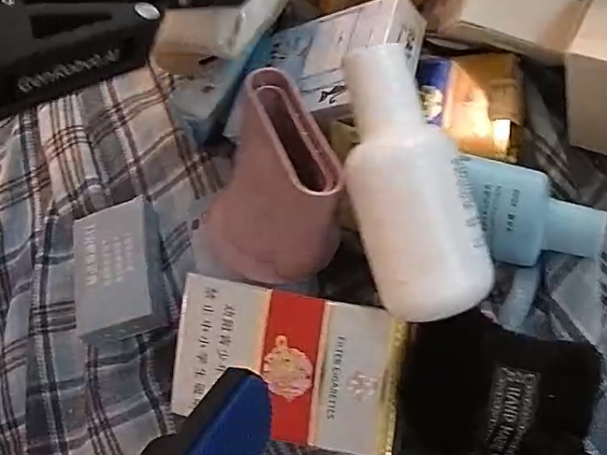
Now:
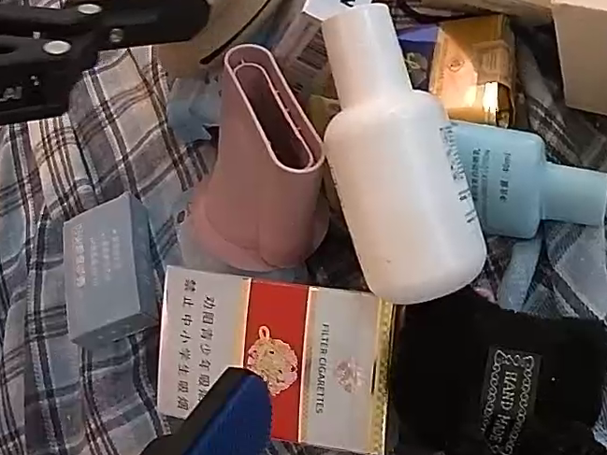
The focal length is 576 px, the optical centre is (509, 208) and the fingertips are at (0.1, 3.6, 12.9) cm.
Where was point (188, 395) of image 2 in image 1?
[200, 397]
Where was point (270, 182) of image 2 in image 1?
[289, 201]
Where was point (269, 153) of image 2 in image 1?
[289, 175]
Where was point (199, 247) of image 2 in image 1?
[214, 255]
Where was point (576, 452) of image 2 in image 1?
out of view
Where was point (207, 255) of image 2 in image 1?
[220, 264]
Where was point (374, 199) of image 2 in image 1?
[390, 225]
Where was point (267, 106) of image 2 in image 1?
[287, 128]
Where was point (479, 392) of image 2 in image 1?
[485, 404]
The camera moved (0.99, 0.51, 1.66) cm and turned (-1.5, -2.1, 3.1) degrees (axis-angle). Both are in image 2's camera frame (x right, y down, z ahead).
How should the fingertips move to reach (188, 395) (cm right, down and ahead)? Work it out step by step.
In image 1: (200, 397)
Lens distortion: too large to triangulate
Depth by eye ≈ 17.0 cm
Right of the camera ≈ -11.1 cm
Down from the camera ≈ 6.5 cm
From the fingertips = (right, down, depth) - fingertips = (-11.1, 6.5, 17.0) - (0.1, 3.6, 12.9) = (-11.2, 2.9, 4.1) cm
Is that point where the fingertips would close? no
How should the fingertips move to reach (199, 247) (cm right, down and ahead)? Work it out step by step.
In image 1: (214, 255)
Lens distortion: too large to triangulate
Depth by eye ≈ 21.1 cm
Right of the camera ≈ -12.7 cm
Down from the camera ≈ 1.6 cm
From the fingertips = (right, down, depth) - fingertips = (-12.7, 1.6, 21.1) - (0.1, 3.6, 12.9) = (-12.8, -2.0, 8.2) cm
Is that point where the fingertips would close? no
